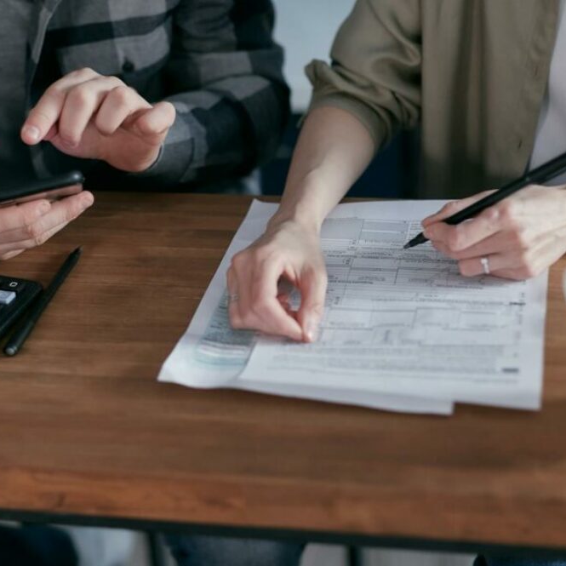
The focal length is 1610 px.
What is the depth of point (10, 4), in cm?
145.0
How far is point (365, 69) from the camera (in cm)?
136.0
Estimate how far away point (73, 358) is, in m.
1.114
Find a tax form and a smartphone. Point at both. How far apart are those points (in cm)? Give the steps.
Tax form: pixel (380, 325), depth ≈ 110.7 cm
Smartphone: pixel (37, 190), depth ≈ 119.9 cm
Offset across the image ≈ 26.8 cm
Depth offset = 119.9 - 110.7 = 9.2 cm
Total distance = √(offset across the image² + depth offset²) = √(26.8² + 9.2²) = 28.3 cm
